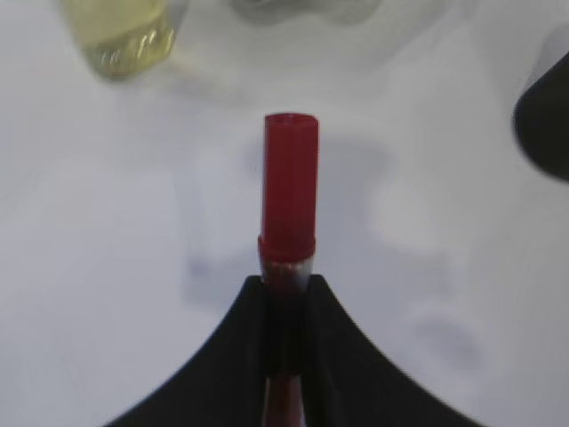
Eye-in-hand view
From the viewpoint of this photo, pixel (67,70) is 324 mm away.
Pixel (483,306) appears at a camera distance of 287 mm.
The camera sees pixel (172,259) at a depth of 286 mm.
Pixel (39,278) appears at a camera distance of 277 mm.
Given pixel (221,394) and pixel (53,249), the farther one from the lens is pixel (53,249).
The depth of pixel (360,404) is 64 mm.
The real-world distance between pixel (172,259) and pixel (221,394) is approximately 229 mm.
